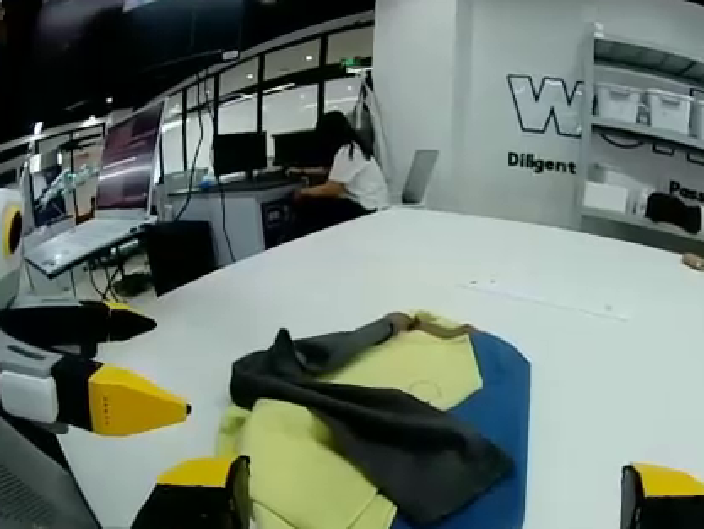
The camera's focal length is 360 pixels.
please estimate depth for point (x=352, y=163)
6.7 feet.
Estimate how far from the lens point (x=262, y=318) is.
1.6 feet.
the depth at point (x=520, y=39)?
7.0 feet.
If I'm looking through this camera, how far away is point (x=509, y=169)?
8.1 feet.
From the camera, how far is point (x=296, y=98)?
12.9 feet.
